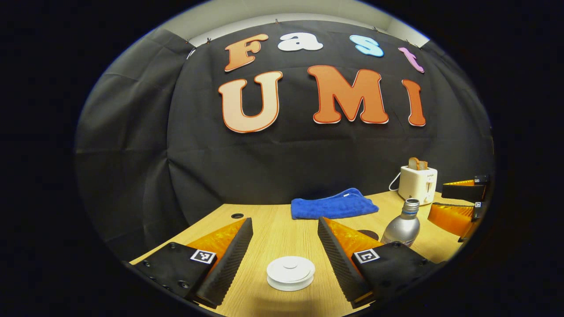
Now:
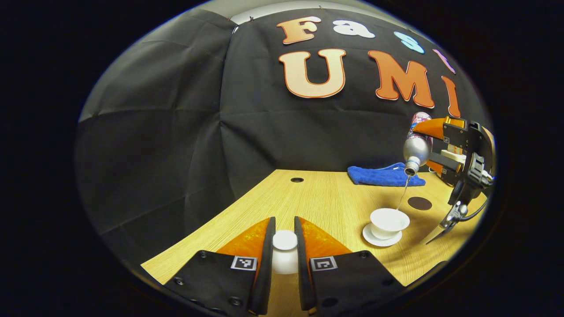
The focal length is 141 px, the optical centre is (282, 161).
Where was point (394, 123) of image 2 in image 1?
[337, 149]
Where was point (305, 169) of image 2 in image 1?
[250, 203]
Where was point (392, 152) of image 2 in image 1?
[339, 179]
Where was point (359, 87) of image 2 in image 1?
[295, 114]
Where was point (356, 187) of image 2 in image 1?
[294, 223]
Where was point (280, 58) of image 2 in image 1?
[219, 89]
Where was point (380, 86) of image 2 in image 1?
[319, 109]
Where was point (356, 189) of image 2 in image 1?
[293, 225]
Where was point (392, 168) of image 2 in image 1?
[342, 195]
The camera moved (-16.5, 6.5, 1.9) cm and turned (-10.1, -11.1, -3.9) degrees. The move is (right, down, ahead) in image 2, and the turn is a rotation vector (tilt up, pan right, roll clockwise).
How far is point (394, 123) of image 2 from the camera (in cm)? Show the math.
In image 1: (337, 149)
Lens distortion: too large to triangulate
Depth ~ 48.8 cm
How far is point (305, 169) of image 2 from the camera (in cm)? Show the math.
In image 1: (250, 203)
Lens distortion: too large to triangulate
Depth ~ 72.4 cm
